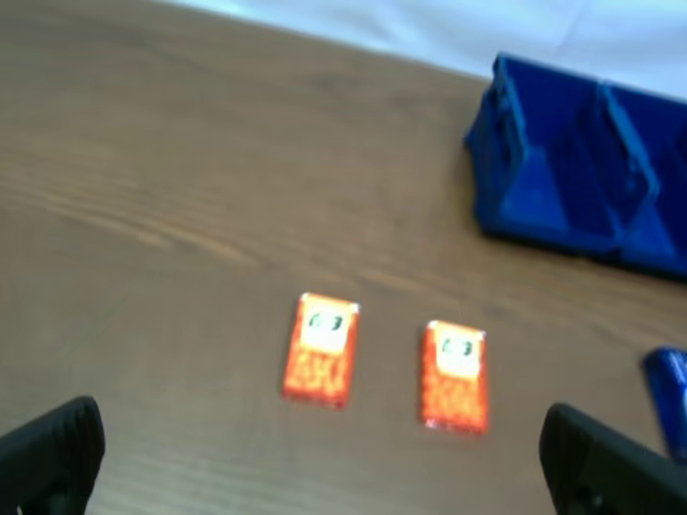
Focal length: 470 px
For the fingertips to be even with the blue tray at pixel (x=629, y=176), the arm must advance 0.274 meters.
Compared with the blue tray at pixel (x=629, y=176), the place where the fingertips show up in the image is lower.
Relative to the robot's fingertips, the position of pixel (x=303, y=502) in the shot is lower.
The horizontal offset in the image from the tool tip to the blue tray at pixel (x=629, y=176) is 0.216 meters to the right.
